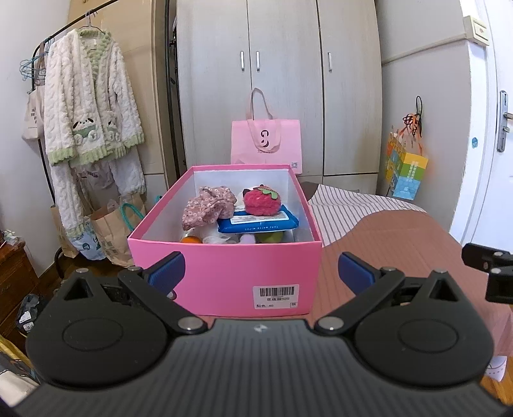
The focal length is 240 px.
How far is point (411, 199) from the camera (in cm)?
91.0
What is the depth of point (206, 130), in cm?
111.4
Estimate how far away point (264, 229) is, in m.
0.361
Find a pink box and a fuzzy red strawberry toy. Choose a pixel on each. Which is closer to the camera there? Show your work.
Pink box: at (223, 280), depth ≈ 23.8 cm
Fuzzy red strawberry toy: at (262, 200), depth ≈ 37.1 cm
Comparison: 23.8 < 37.1
Closer: pink box
